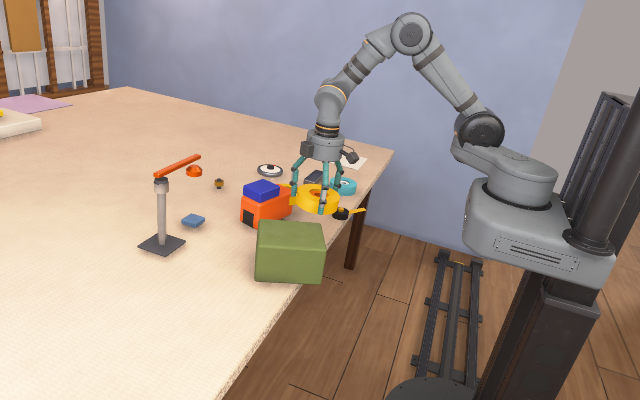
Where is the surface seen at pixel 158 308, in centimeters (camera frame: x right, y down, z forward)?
(-35.3, 23.7, 94.9)

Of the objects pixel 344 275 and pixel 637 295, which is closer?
pixel 344 275

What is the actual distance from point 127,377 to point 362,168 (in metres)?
1.355

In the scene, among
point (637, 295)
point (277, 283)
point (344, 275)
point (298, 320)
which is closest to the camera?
point (277, 283)

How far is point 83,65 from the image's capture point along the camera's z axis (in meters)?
2.908

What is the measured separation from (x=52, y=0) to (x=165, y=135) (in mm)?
1418

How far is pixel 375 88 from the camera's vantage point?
105.24 inches

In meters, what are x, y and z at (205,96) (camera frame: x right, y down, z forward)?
(-0.817, -0.738, 3.100)

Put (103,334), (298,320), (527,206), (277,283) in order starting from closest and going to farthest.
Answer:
1. (103,334)
2. (527,206)
3. (277,283)
4. (298,320)

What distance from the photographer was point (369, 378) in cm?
178.7

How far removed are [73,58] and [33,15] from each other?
36.1 centimetres

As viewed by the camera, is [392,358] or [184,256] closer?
[184,256]

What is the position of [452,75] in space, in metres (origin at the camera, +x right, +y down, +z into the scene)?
(0.307, -0.289, 1.007)

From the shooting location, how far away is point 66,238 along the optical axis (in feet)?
3.732

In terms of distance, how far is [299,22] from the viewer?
2.687 m

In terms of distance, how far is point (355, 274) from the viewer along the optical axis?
2456 mm

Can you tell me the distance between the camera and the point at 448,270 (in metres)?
2.634

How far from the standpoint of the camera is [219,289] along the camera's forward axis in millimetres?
1037

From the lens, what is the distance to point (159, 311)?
941 millimetres

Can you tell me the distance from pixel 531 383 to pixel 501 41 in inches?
75.59

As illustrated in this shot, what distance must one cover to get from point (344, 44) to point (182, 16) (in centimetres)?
115.7

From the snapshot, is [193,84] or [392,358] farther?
[193,84]

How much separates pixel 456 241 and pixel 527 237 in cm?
209.1
